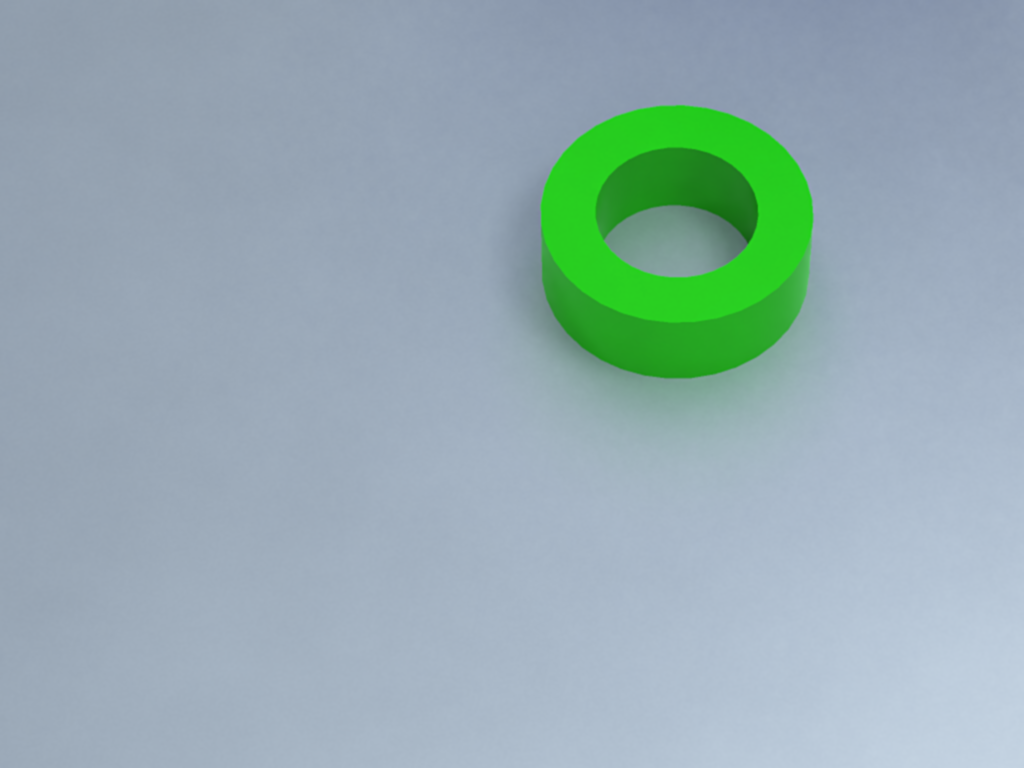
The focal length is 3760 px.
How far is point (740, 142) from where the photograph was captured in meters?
0.747

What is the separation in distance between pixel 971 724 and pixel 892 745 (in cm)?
1.5

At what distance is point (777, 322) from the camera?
0.736 meters

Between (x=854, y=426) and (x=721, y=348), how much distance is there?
3.0 cm

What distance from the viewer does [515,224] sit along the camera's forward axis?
76.0 centimetres

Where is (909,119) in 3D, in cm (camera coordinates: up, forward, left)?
(5.4, 77.3, -8.2)

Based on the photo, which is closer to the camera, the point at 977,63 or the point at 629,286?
the point at 629,286

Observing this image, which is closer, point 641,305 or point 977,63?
point 641,305

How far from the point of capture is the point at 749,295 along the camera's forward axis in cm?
72.5

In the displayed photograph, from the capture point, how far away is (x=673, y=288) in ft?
2.384

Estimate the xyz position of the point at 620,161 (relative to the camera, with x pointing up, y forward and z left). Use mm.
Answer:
(44, 744, -22)

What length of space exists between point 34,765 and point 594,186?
0.159 m

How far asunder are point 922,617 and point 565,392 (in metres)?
0.085

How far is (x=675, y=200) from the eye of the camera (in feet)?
2.495

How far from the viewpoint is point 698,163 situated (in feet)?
2.458

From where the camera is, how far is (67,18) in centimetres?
79.3

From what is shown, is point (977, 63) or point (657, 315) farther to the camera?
point (977, 63)

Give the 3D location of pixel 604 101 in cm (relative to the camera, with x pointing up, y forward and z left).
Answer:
(5.8, 77.8, -1.9)

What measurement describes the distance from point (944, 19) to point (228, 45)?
0.150 m

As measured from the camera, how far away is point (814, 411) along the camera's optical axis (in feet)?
2.404
